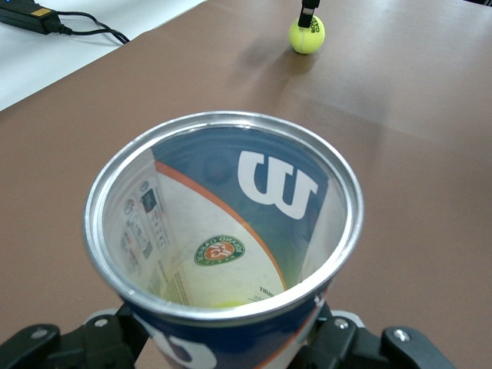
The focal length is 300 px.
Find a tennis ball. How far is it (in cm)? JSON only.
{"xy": [306, 40], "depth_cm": 54.2}
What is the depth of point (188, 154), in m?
0.13
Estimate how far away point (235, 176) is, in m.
0.14
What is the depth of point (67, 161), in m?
0.35
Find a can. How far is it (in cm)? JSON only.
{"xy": [223, 219], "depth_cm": 15.8}
